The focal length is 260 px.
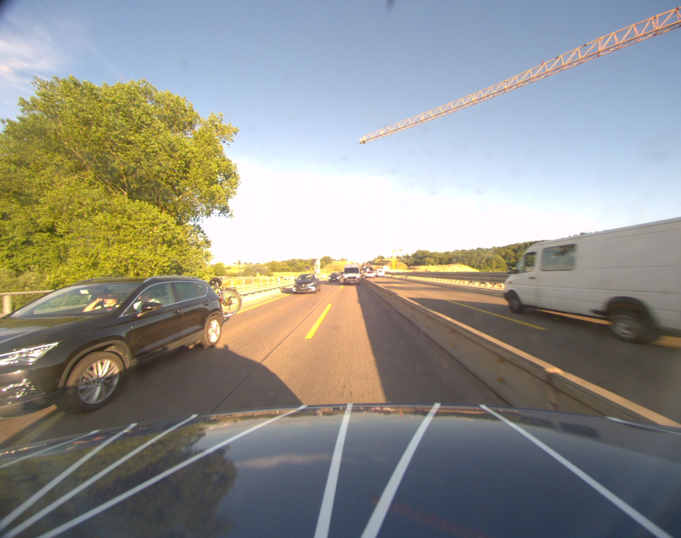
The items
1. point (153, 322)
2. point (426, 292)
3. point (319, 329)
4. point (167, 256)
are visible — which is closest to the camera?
point (153, 322)

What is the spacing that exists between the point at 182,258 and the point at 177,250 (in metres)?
1.73

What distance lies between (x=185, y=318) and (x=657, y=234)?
8.57 meters

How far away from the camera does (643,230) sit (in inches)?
180

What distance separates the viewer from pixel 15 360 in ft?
8.96

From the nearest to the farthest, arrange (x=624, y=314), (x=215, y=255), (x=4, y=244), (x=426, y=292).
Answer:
(x=624, y=314)
(x=426, y=292)
(x=215, y=255)
(x=4, y=244)

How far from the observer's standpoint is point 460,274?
23399 millimetres

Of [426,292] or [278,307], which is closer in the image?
[278,307]

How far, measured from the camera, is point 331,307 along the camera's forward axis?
40.5ft

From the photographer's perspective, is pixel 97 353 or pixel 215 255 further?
pixel 215 255

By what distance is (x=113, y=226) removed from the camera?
75.3 feet

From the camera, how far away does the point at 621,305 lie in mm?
4819

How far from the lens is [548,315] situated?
22.1 ft

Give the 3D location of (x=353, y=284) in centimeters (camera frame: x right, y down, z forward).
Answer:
(154, 185, 3034)

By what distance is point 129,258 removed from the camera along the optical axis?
2069 cm

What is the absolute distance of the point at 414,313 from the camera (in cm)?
704

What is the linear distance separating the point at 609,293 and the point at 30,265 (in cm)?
6579

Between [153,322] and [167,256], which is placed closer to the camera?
[153,322]

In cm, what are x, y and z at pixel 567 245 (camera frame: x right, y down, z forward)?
(538, -55, 592)

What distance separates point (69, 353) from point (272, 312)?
8.52 m

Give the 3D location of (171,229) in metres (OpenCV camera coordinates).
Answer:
(-13.79, -3.23, 21.86)

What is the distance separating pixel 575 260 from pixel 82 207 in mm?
33566

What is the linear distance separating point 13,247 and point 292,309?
189ft
